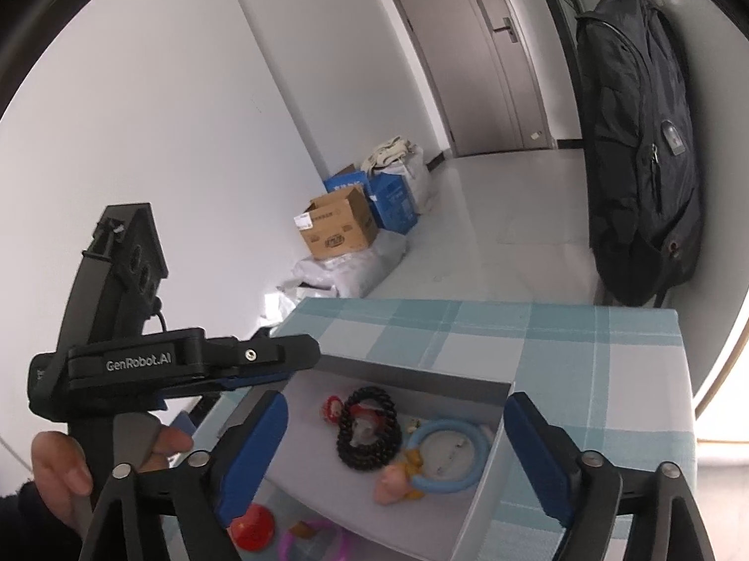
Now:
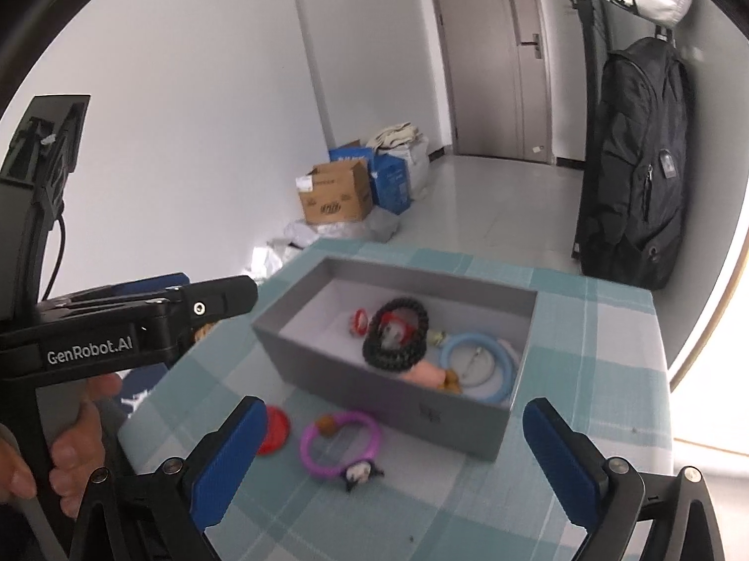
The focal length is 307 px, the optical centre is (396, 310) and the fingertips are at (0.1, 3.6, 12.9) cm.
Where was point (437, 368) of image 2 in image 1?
[407, 463]
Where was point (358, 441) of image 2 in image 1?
[333, 547]
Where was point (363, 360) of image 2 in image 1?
[337, 456]
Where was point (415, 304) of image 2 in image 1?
[382, 395]
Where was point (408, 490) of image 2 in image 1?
out of view
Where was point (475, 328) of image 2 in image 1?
[450, 414]
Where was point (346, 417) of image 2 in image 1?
[320, 524]
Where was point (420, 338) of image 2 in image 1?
[391, 430]
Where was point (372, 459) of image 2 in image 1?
out of view
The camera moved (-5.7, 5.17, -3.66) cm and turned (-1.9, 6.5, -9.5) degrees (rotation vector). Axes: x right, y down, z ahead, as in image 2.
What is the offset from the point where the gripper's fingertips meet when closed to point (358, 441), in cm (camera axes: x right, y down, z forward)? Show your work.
Same point in image 1: (333, 547)
Lens distortion: too large to triangulate
Depth by eye: about 18.9 cm
Right of the camera: about -2.5 cm
Down from the camera: about 8.7 cm
From the fingertips = (right, down, depth) - fingertips = (-2.5, 8.7, 18.9) - (0.1, 3.6, 12.9) = (-2.6, 5.1, 6.0) cm
Between the fingers? no
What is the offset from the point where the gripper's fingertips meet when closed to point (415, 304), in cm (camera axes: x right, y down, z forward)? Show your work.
Same point in image 1: (382, 395)
Lens distortion: small
With the camera's turn undone = (382, 395) rotated by (1.9, -6.5, 9.5) degrees = (334, 379)
Disparity in x = 334 - 415 = -81 px
Pixels from centre = 334 - 396 = -62 px
Depth = (focal length * move right - pixels from centre * move ahead) / disparity = (307 * (-5.7) - (-62) * (-3.66)) / (-81) = (-1749.9 - 226.92) / (-81) = -1976.82 / (-81) = 24.4 cm
Right of the camera = (x - centre x) * depth / focal length = (415 - 396) * 24.4 / 307 = 1.5 cm
Down from the camera = (y - centre y) * depth / focal length = (304 - 310) * 24.4 / 307 = -0.5 cm
From the fingertips = (right, down, depth) - fingertips = (1.5, -0.5, 24.4) - (0.1, 3.6, 12.9) = (1.4, -4.1, 11.5) cm
Between the fingers? no
